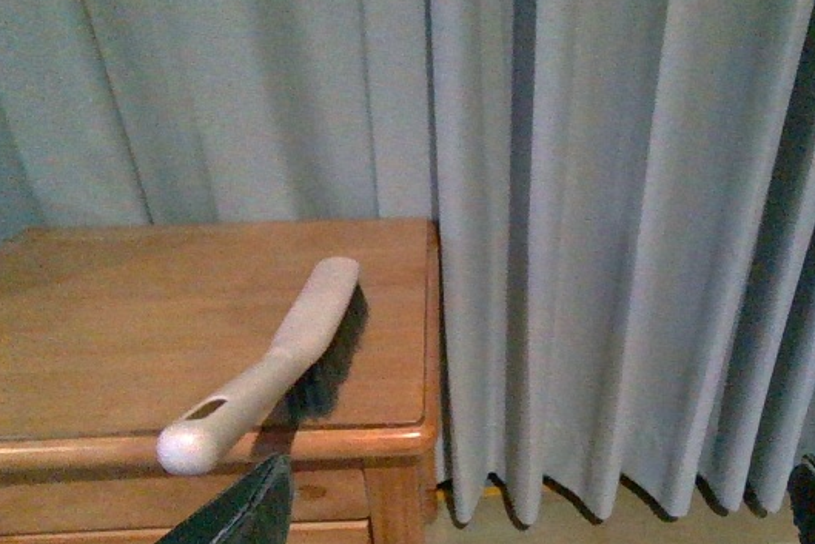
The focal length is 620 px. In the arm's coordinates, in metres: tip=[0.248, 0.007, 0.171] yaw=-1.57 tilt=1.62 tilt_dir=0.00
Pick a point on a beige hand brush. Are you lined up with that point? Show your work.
Beige hand brush: at (273, 367)
Spot straight below the gripper: below the image
Error right in the image: about -0.134 m
Error up in the image: about 0.226 m
Image right, in the arm's axes = (cos(yaw), sin(yaw)) = (cos(-1.57), sin(-1.57)) = (0.001, -1.000)
Image up, in the arm's axes = (-sin(yaw), cos(yaw)) = (1.000, 0.001)
Move = error right * image right + error up * image up = -0.134 * (0.001, -1.000) + 0.226 * (1.000, 0.001) = (0.226, 0.134) m
Target = tip + move = (0.248, 0.007) + (0.226, 0.134) = (0.474, 0.141) m
Distance to move = sqrt(0.226^2 + 0.134^2) = 0.263 m
Lined up (within 0.02 m)? 0.263 >= 0.02, so no
